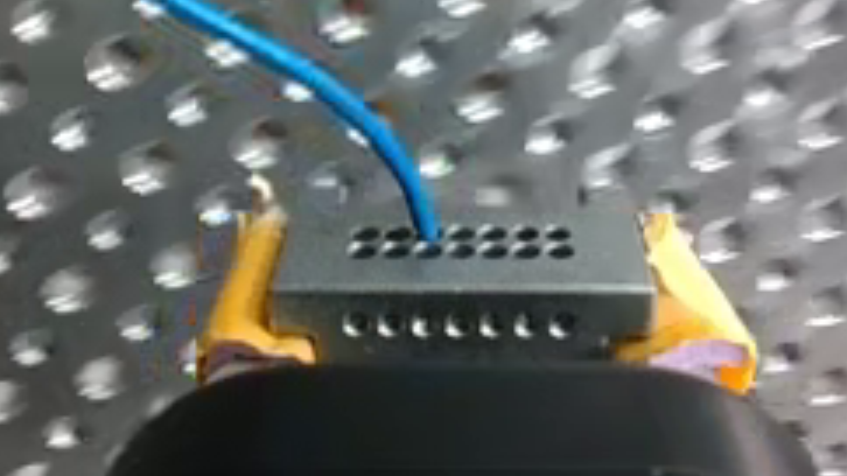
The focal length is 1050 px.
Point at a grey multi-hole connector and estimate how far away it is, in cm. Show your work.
Pixel: (530, 288)
Edges: (273, 290), (647, 274)
Apparent size = √((647 - 273)² + (290 - 274)²) = 374 px
True size ≈ 4.0 cm
Distance = focal length · true size / apparent size = 1050 · 4.0 / 374 = 11.2 cm
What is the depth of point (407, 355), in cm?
11.5
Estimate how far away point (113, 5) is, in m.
0.173
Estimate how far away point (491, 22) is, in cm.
18.1
